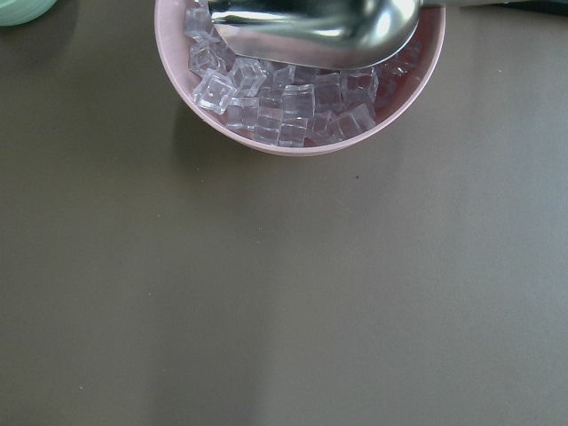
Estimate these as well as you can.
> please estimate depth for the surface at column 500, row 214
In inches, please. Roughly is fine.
14 in
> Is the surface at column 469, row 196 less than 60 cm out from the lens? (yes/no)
yes
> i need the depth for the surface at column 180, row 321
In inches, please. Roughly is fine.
14 in
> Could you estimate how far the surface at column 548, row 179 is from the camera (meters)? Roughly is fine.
0.36 m
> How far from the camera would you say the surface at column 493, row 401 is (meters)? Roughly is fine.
0.34 m
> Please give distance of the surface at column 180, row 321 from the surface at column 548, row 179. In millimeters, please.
341 mm
